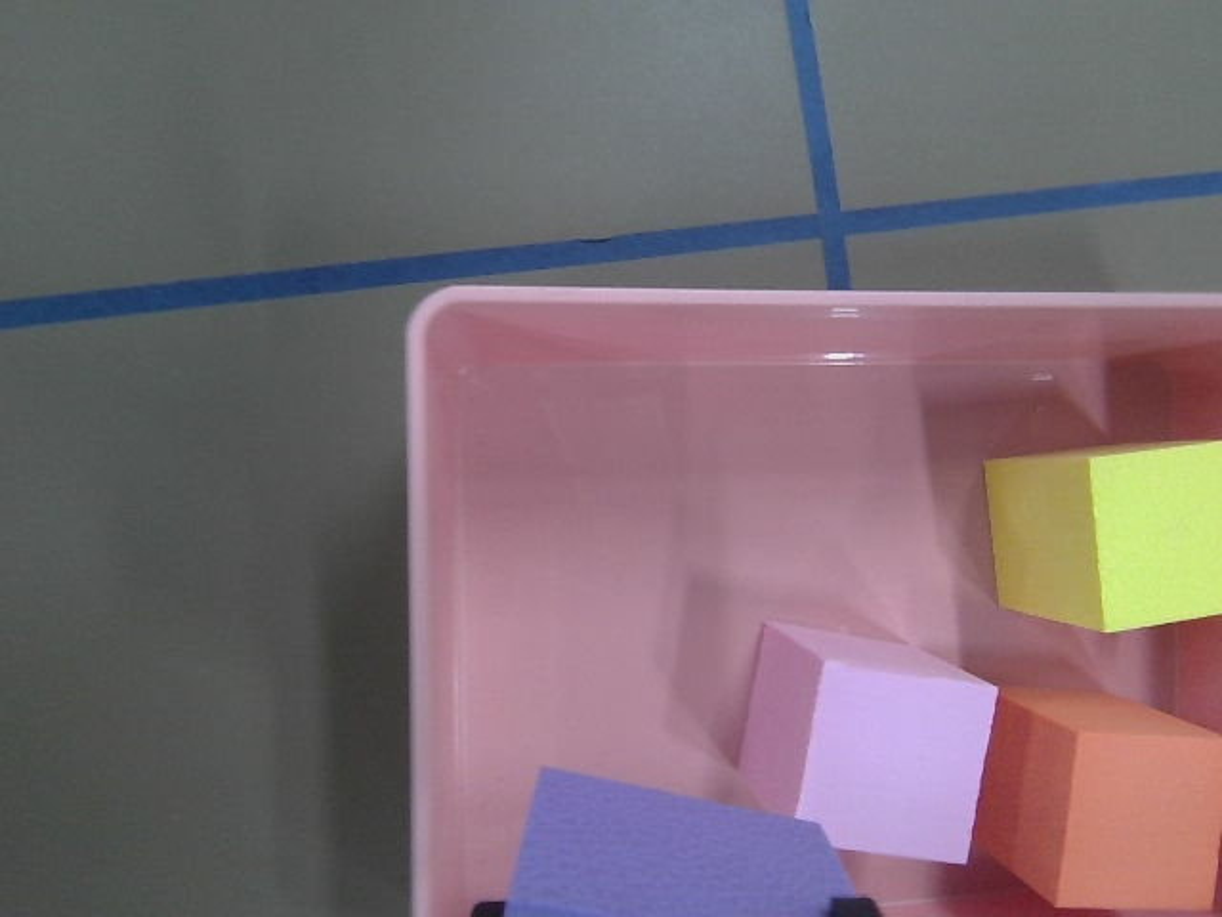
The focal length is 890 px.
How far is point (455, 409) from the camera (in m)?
0.322
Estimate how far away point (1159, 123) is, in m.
0.363
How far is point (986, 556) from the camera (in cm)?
35.3
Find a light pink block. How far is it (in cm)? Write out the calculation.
Position in the image: (867, 730)
Opposite edges: (746, 723), (983, 767)
Apparent size = √((983 - 746)² + (767 - 723)²) = 241 px
Real size ≈ 8.3 cm
Distance from the camera = focal length · real size / apparent size = 890 · 8.3 / 241 = 30.7 cm
